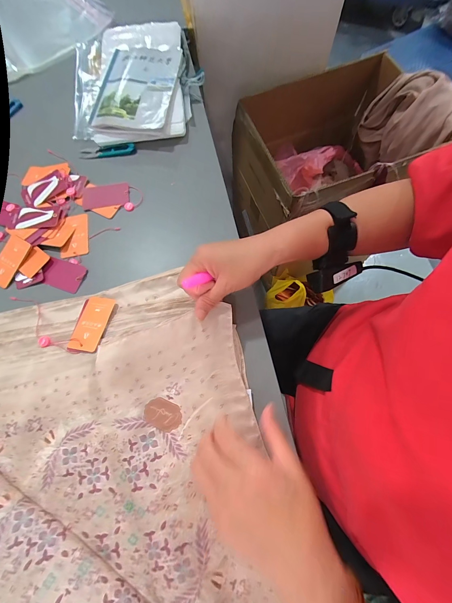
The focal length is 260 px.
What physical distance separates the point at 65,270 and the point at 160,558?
0.392 meters

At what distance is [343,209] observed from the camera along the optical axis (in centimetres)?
31.9

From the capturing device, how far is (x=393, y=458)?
0.208m

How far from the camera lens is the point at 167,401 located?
0.329m

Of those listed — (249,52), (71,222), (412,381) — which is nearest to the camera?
(412,381)

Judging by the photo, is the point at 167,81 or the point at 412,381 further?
the point at 167,81

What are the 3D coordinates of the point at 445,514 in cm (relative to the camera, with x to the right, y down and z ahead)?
(13.3, 12.9, 16.0)

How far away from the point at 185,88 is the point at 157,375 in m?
0.546

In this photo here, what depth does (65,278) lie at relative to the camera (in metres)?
0.410

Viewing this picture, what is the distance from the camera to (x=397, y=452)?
0.675 feet

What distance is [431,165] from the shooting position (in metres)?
0.289

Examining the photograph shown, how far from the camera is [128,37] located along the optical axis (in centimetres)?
55.5

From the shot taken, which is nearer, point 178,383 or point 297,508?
point 297,508

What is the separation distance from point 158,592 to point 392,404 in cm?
30.2

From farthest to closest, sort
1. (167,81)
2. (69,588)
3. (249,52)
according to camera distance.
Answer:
(249,52), (167,81), (69,588)

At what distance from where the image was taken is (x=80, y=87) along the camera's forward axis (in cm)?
52.1

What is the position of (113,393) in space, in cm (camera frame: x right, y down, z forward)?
(-13.8, 11.3, 32.2)

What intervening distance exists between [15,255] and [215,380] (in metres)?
0.367

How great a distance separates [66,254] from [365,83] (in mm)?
944

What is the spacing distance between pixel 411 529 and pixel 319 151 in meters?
0.942

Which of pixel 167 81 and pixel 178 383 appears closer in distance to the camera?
pixel 178 383

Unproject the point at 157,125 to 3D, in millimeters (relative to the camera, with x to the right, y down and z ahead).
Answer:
(-121, -313, 469)

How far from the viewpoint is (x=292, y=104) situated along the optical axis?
0.802 m
